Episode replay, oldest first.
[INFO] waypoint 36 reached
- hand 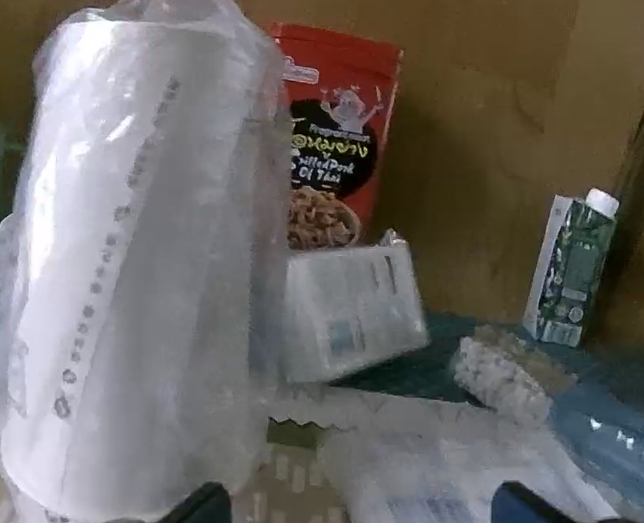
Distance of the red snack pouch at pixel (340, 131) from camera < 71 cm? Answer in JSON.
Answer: {"estimate": true}
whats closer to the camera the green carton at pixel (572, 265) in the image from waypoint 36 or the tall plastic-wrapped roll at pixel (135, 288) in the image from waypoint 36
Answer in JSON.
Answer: {"estimate": "tall plastic-wrapped roll"}
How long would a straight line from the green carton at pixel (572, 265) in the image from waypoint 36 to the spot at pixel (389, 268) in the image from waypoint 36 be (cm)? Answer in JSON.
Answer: {"estimate_cm": 18.9}
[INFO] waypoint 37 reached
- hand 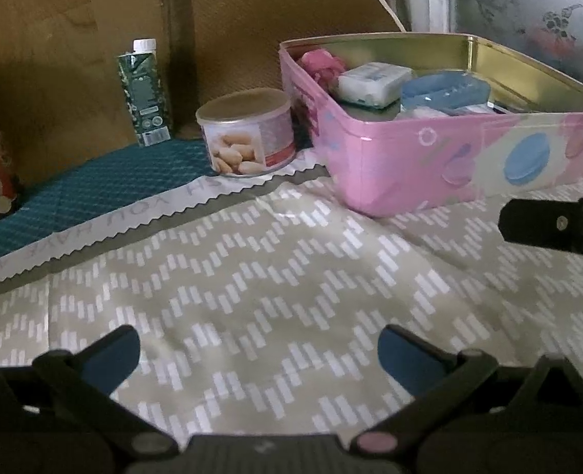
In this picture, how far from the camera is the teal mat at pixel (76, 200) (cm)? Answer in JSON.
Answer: {"estimate_cm": 32.6}
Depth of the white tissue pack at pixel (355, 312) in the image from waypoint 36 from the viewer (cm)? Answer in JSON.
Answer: {"estimate_cm": 30.3}
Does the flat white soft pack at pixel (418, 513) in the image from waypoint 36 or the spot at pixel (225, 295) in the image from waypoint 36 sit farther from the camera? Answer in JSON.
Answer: {"estimate": "flat white soft pack at pixel (418, 513) in the image from waypoint 36"}
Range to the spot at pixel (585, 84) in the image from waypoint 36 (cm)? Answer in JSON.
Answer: {"estimate_cm": 45.1}
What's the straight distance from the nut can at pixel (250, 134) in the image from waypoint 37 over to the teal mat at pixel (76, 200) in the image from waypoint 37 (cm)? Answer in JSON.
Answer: {"estimate_cm": 18.4}
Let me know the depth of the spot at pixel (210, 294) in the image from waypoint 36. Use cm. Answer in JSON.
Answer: {"estimate_cm": 13.8}
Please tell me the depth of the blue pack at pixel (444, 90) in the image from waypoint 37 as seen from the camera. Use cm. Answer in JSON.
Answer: {"estimate_cm": 36.0}
